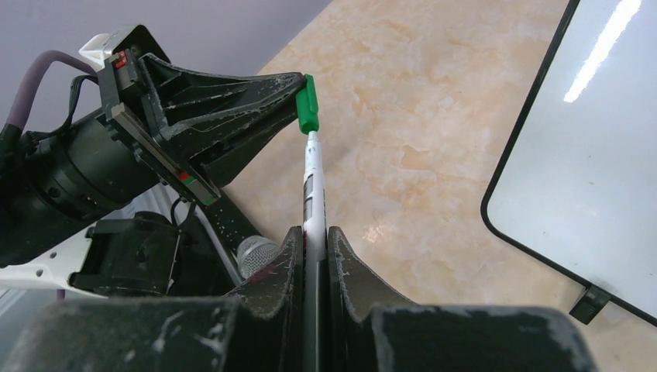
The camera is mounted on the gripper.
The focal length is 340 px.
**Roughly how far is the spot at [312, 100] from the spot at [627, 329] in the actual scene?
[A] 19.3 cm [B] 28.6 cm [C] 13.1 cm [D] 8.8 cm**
B

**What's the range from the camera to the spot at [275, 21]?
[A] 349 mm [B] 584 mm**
B

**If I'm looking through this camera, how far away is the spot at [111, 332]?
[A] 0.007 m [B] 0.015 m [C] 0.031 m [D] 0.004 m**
C

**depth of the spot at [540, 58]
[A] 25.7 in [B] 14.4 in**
B

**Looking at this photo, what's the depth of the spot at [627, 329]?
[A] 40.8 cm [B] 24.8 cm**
B

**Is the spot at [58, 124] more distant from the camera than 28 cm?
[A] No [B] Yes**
B

